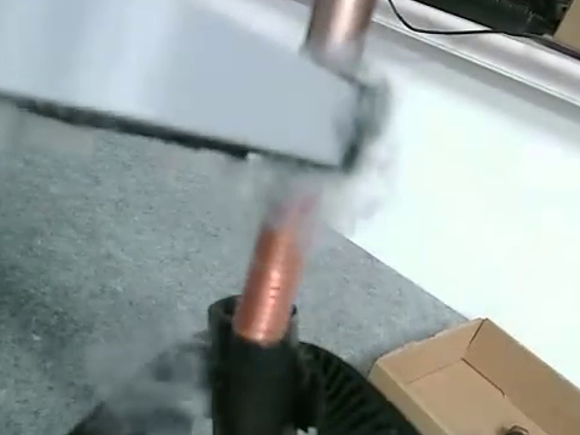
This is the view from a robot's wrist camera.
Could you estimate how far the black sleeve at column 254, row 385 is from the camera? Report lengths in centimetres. approximately 10.3 cm
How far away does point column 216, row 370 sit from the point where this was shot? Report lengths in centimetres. approximately 10.6 cm
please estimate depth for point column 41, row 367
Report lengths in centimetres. approximately 36.8 cm
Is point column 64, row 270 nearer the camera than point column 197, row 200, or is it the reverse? point column 64, row 270
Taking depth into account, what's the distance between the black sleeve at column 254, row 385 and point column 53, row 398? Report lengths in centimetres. approximately 29.9 cm
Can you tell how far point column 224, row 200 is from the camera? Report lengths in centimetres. approximately 65.3 cm
